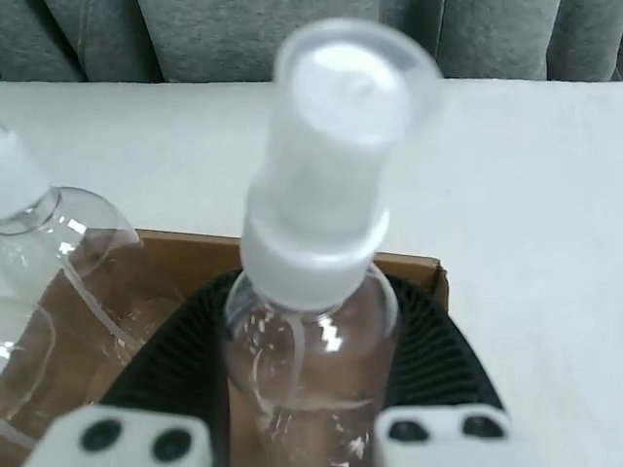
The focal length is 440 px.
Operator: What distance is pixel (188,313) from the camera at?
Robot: 0.108 m
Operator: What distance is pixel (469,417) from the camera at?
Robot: 0.080 m
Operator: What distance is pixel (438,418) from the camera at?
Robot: 0.080 m
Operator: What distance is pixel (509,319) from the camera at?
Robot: 0.210 m
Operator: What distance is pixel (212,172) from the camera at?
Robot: 0.294 m
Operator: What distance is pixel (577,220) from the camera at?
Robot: 0.242 m
